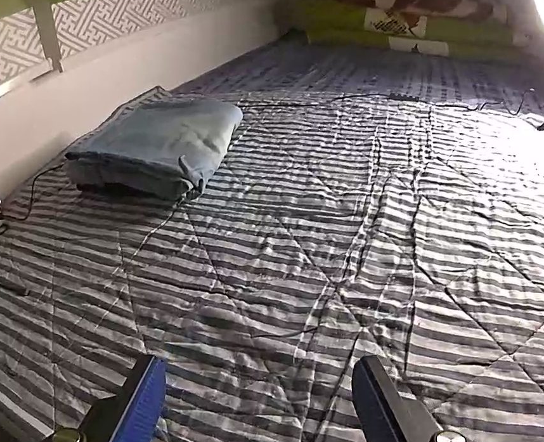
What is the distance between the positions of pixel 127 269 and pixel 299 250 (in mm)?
219

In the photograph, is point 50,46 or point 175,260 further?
point 50,46

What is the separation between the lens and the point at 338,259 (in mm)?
434

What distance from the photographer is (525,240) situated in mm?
417

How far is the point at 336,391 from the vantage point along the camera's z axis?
0.973ft

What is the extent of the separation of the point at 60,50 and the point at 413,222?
0.894 metres

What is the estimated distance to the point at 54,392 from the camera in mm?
319

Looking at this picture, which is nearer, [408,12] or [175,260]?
[175,260]

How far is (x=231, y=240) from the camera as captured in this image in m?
0.489

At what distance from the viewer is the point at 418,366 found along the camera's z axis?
30.7 centimetres

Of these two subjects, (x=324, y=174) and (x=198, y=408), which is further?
(x=324, y=174)

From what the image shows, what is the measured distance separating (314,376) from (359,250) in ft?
0.571

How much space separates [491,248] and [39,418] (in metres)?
0.533

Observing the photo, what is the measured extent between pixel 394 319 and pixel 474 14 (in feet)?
4.703

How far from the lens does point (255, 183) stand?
59.9 centimetres

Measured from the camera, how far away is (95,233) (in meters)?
0.559

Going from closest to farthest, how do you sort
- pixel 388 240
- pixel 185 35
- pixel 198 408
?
pixel 198 408
pixel 388 240
pixel 185 35

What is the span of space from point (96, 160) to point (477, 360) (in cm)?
62.7

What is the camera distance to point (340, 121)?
774 millimetres

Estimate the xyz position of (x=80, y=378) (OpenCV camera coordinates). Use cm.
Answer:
(-19.4, 15.6, 33.4)

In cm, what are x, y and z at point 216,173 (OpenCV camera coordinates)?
(-9.3, -8.1, 64.7)

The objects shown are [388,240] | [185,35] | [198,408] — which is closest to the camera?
[198,408]

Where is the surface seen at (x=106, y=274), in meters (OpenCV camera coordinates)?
(-0.215, 0.067, 0.467)
